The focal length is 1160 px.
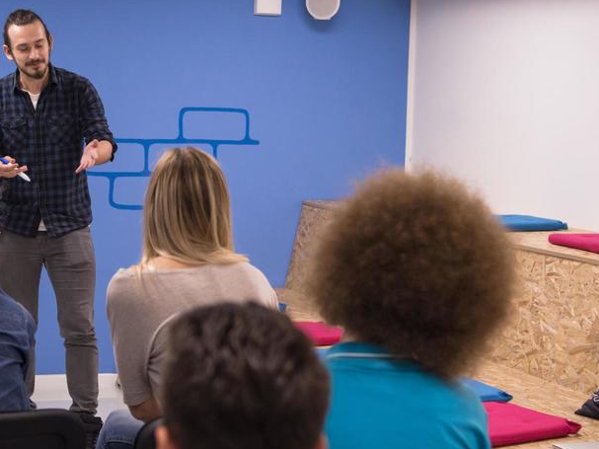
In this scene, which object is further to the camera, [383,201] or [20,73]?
[20,73]

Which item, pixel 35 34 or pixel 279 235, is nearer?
pixel 35 34

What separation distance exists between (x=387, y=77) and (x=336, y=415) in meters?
5.00

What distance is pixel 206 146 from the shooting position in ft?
20.3

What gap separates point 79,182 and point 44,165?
16cm

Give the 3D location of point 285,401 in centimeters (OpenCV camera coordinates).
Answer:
(-1, 15, 102)

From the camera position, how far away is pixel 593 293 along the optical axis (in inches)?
168

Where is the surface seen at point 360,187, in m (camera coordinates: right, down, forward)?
(0.10, -0.06, 1.98)

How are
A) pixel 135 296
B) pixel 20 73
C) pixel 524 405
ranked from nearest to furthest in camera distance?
pixel 135 296, pixel 524 405, pixel 20 73

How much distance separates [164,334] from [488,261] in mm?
865

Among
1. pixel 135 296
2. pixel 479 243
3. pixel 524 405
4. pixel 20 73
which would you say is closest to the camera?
pixel 479 243

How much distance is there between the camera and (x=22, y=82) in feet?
15.5

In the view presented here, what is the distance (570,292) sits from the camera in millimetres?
4378

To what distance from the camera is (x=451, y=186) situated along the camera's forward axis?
1.94 m

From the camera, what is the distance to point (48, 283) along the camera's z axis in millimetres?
5855

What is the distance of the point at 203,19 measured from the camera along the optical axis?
608cm

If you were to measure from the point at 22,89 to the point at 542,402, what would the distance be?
7.81 feet

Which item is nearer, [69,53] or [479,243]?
[479,243]

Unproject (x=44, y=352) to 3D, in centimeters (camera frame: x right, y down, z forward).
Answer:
(-128, 65, 577)

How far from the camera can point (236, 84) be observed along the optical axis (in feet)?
20.2

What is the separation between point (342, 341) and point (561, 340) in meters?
2.71

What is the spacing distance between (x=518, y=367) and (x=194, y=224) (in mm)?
2249

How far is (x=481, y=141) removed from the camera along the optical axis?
601 centimetres
